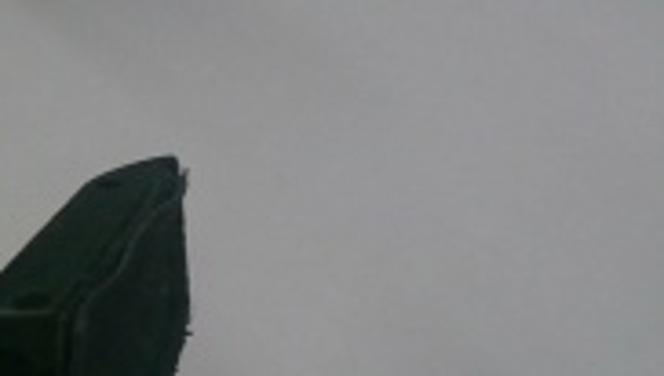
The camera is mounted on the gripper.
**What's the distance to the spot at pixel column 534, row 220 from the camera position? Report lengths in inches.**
9.8 in

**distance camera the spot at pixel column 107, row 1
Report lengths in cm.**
30.8 cm

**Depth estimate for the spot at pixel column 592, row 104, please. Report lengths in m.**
0.301 m

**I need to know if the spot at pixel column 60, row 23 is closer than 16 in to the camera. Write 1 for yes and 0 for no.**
1

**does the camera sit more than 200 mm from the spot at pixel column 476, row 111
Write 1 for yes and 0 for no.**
1

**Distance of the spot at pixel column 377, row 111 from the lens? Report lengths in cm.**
28.0 cm

